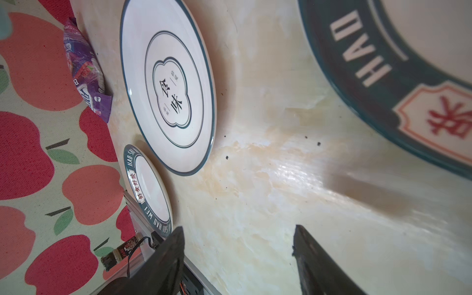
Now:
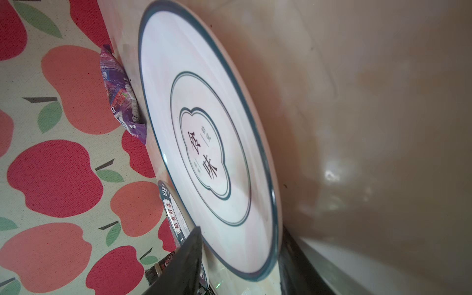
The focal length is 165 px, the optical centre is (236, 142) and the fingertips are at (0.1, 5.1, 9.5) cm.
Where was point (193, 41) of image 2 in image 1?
[171, 3]
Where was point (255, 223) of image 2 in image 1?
[204, 131]
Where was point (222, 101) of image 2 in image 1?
[186, 46]
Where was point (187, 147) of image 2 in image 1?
[158, 95]
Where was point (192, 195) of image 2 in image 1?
[159, 139]
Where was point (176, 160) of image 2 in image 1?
[147, 113]
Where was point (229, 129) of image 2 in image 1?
[190, 64]
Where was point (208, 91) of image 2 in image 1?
[176, 42]
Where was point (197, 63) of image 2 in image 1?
[171, 21]
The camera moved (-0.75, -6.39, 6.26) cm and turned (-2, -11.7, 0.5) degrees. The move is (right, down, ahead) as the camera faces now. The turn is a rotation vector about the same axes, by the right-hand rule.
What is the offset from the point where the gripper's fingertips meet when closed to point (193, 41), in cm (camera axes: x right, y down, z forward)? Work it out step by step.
Same point in image 1: (171, 3)
Lens distortion: small, but non-square pixels can throw off triangulation
Depth ~ 8.0 cm
Right of the camera ~ -2.1 cm
Down from the camera ~ -4.6 cm
From the fingertips = (right, down, depth) - fingertips = (-2.1, -4.6, 8.0) - (0.1, 5.1, 9.5) = (-2.2, -9.7, -1.5) cm
Is that point where the fingertips would close? no
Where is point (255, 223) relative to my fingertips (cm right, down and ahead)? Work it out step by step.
Same point in image 1: (204, 131)
Lens distortion: small
With the camera's turn undone = (204, 131) rotated by (2, 11.7, -0.5) degrees = (238, 126)
Shift in y = 126 - 223 = -97 px
Pixels from centre = 126 - 142 = -16 px
Depth = (focal length * move down - pixels from centre * move ahead) / shift = (165 * (-6.39) - (-16) * 6.26) / (-97) = (-1054.35 - (-100.16)) / (-97) = -954.19 / (-97) = 9.8 cm
Right of the camera ~ 1.1 cm
Down from the camera ~ 4.5 cm
From the fingertips = (right, down, depth) - fingertips = (1.1, 4.5, 9.8) - (0.1, 5.1, 9.5) = (1.0, -0.6, 0.3) cm
Is that point where the fingertips would close? maybe
